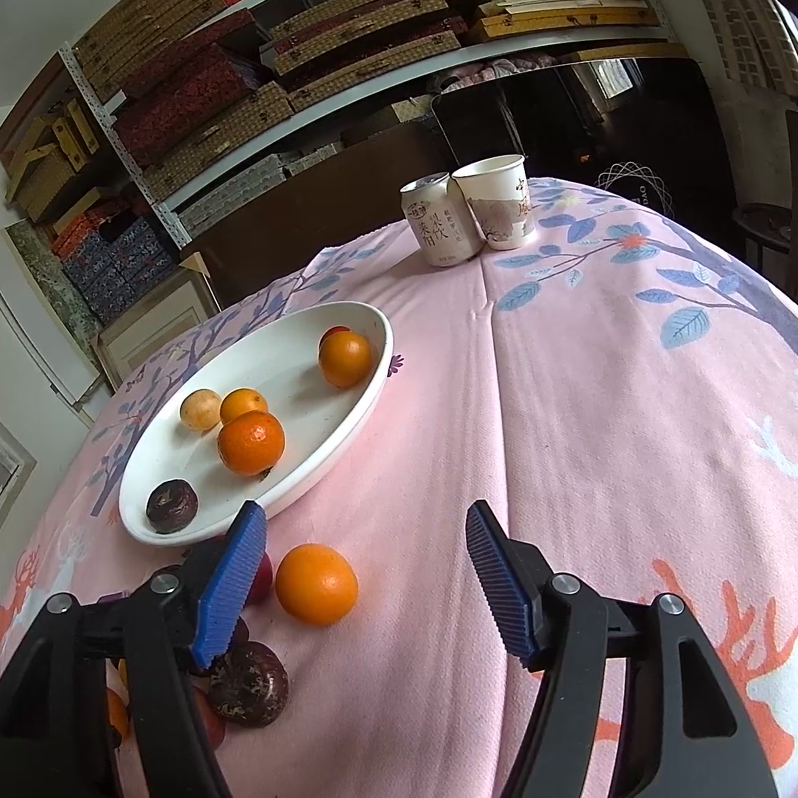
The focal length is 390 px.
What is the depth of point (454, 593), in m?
0.143
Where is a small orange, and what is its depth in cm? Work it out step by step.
Position in the image: (345, 353)
Endpoints: (337, 332), (354, 384)
Apparent size = sqrt((354 - 337)^2 + (384 - 332)^2) = 55 px
Physical size: about 3.7 cm
Distance = focal length * physical size / apparent size = 390 * 3.7 / 55 = 26.2 cm
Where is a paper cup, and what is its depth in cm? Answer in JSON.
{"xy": [496, 188], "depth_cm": 29.2}
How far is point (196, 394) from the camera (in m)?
0.318
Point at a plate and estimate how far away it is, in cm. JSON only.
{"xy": [321, 418], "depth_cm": 26.6}
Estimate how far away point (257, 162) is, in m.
1.030
